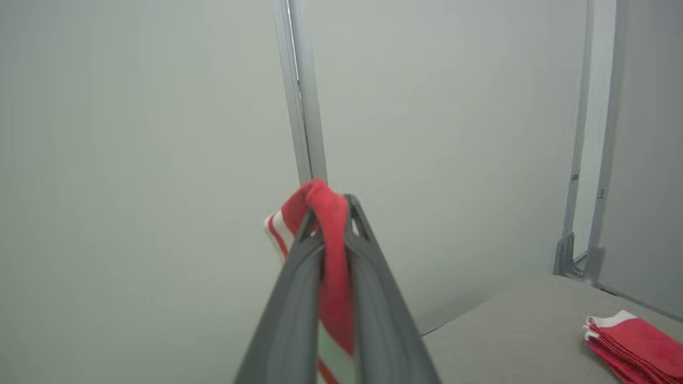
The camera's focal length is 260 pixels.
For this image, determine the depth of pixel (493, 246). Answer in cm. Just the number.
87.5

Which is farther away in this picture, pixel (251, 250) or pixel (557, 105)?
pixel (557, 105)

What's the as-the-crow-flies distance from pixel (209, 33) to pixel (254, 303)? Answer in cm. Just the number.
58.1

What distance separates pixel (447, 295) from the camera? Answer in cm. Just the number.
85.4

